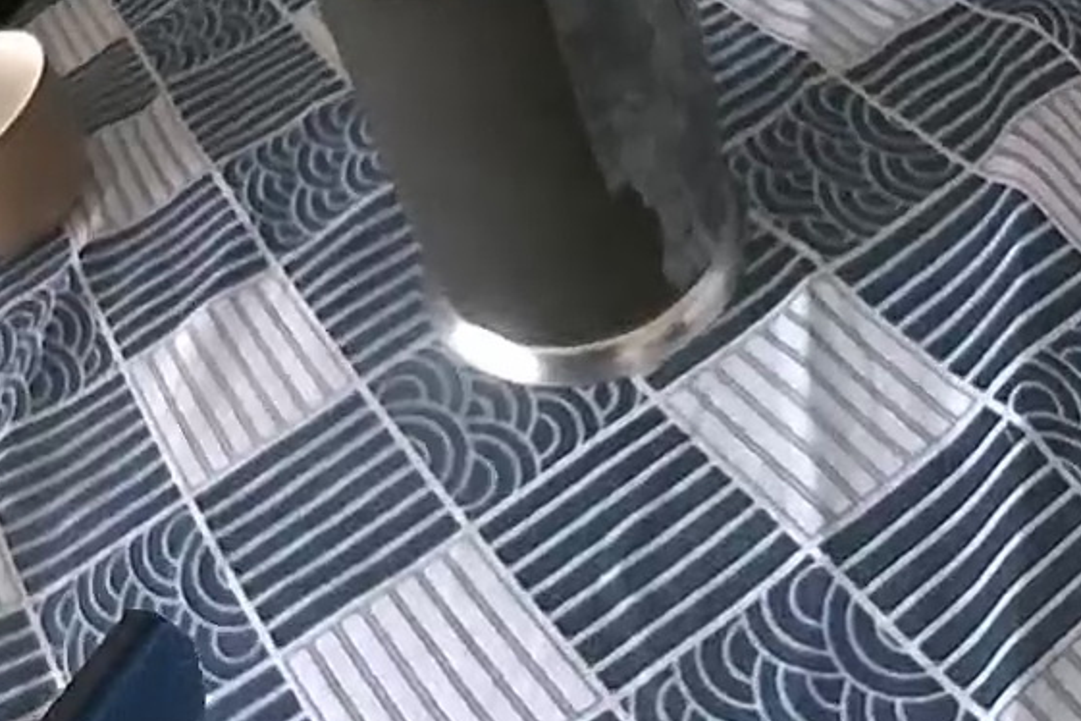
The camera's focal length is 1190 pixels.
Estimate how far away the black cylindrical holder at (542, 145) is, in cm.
34.5
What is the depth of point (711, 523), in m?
0.356
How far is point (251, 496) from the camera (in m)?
0.387
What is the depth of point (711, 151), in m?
0.376
